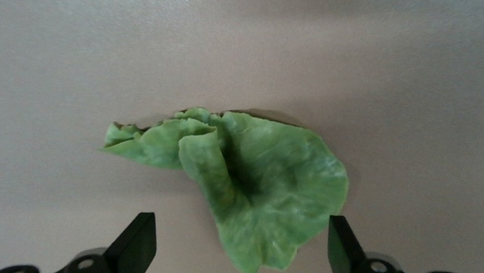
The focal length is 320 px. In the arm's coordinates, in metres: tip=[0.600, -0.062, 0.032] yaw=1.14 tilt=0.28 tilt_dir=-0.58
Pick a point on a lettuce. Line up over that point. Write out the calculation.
Lettuce: at (252, 184)
Where the gripper would land: (245, 208)
Offset right in the image ≈ 0.004 m
Offset up in the image ≈ 0.011 m
Image right, in the arm's axes = (cos(yaw), sin(yaw)) = (cos(1.14), sin(1.14)) = (0.418, 0.909)
Image up, in the arm's axes = (-sin(yaw), cos(yaw)) = (-0.909, 0.418)
Move = offset right × image right + offset up × image up = 0.004 × (0.418, 0.909) + 0.011 × (-0.909, 0.418) = (-0.008, 0.008) m
Target = tip + move = (0.600, -0.062) + (-0.008, 0.008) = (0.592, -0.054) m
Distance to move = √((-0.008)² + 0.008²) = 0.011 m
Lined up to begin with (within 0.02 m)? 0.011 < 0.02, so yes
